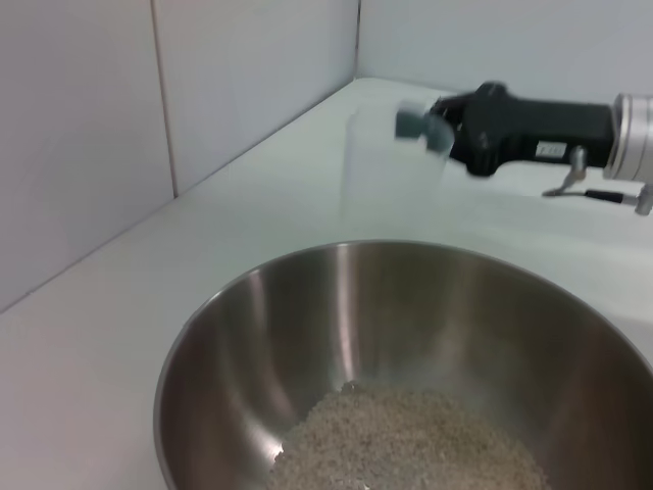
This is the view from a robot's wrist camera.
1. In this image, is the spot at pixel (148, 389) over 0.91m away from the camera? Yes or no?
No.
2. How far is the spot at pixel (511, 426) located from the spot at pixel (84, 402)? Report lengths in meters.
0.252m.
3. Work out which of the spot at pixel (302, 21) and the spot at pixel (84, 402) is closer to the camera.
The spot at pixel (84, 402).
